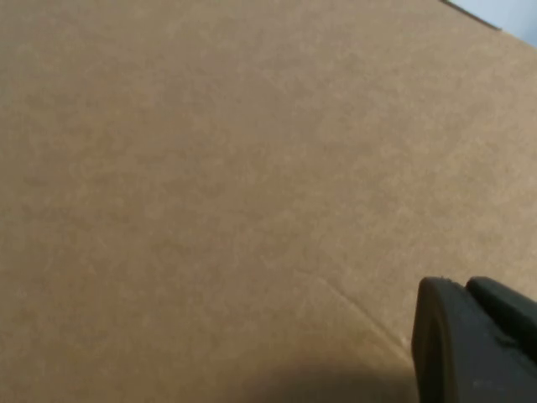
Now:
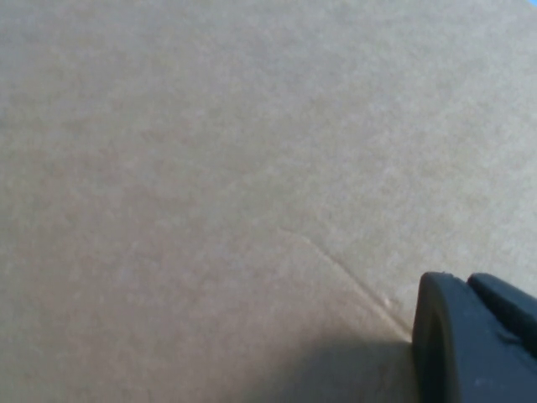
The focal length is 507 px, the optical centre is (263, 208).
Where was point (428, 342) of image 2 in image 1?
on the gripper
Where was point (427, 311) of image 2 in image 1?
on the gripper
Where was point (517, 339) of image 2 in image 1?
on the gripper
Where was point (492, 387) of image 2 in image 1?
on the gripper
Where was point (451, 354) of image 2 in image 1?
on the gripper
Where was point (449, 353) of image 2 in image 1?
on the gripper
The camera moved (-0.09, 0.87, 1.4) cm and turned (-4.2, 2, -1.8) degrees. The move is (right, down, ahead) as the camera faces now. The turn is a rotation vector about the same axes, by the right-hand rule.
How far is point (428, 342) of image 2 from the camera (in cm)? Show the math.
Same point in image 1: it moves with the camera, so can't triangulate
Depth by eye ≈ 10.6 cm
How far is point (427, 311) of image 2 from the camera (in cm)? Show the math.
Same point in image 1: it moves with the camera, so can't triangulate
Depth by eye ≈ 10.8 cm
